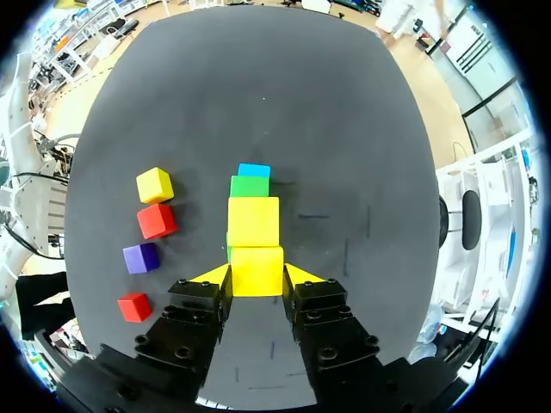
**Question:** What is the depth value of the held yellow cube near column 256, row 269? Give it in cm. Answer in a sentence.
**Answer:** The depth of the held yellow cube near column 256, row 269 is 10 cm.

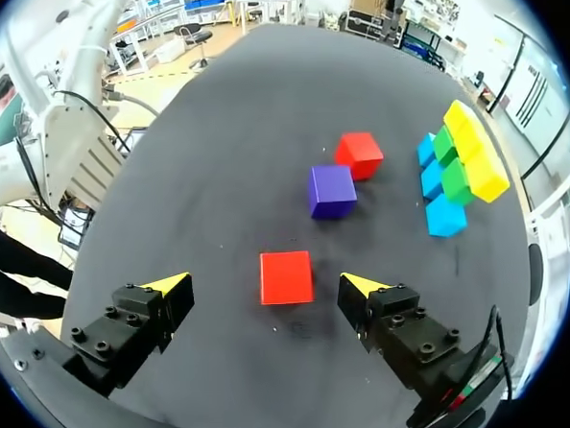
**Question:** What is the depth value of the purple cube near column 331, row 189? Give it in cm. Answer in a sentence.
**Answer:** The depth of the purple cube near column 331, row 189 is 14 cm.

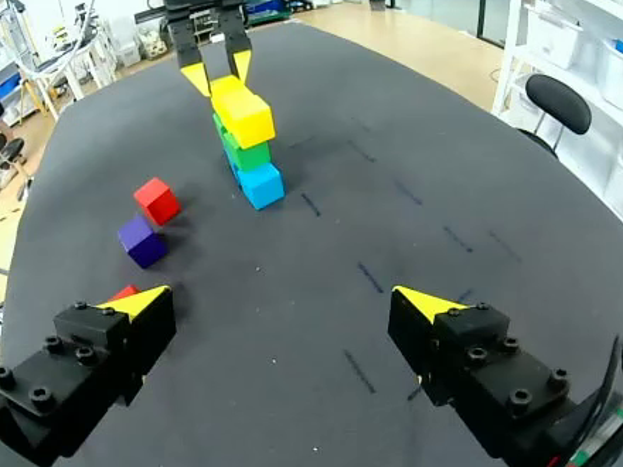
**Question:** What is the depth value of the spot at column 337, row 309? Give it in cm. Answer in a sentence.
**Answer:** The depth of the spot at column 337, row 309 is 21 cm.

